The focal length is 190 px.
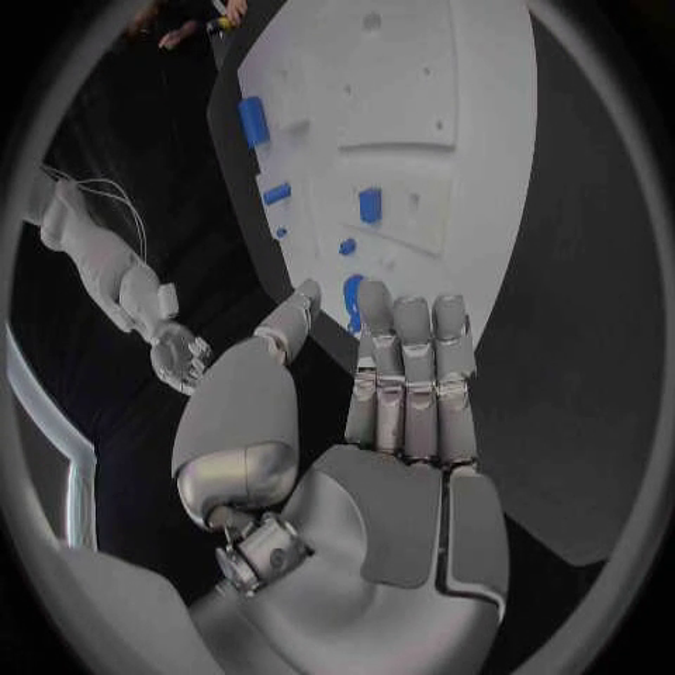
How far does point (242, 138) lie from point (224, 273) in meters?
1.009

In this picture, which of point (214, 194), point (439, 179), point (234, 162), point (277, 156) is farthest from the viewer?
point (214, 194)

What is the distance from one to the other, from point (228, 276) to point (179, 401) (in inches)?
27.71

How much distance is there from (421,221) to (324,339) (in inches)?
14.63

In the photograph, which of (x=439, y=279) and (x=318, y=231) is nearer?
(x=439, y=279)

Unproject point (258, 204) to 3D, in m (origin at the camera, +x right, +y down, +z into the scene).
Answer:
(-0.192, -0.247, 0.386)

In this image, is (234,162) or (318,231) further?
(234,162)

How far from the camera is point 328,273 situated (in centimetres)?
29.1

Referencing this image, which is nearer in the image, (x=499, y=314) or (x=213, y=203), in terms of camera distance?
(x=499, y=314)

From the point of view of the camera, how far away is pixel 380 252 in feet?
0.617

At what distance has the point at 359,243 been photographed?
8.10 inches

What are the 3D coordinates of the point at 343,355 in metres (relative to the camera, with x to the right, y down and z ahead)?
(0.008, 0.033, 0.430)

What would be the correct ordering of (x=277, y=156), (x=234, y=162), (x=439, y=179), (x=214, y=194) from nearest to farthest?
(x=439, y=179)
(x=277, y=156)
(x=234, y=162)
(x=214, y=194)

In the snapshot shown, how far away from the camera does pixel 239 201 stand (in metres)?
0.479

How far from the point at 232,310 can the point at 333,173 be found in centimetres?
131.0

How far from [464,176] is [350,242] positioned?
0.435 ft

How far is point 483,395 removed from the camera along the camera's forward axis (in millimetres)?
177

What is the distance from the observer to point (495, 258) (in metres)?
0.104

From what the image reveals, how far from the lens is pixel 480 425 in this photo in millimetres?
198

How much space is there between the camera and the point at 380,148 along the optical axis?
0.128m

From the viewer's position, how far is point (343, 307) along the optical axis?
308 mm

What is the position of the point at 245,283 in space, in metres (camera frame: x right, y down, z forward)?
(-0.674, -0.303, 1.255)

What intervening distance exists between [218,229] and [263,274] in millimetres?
610
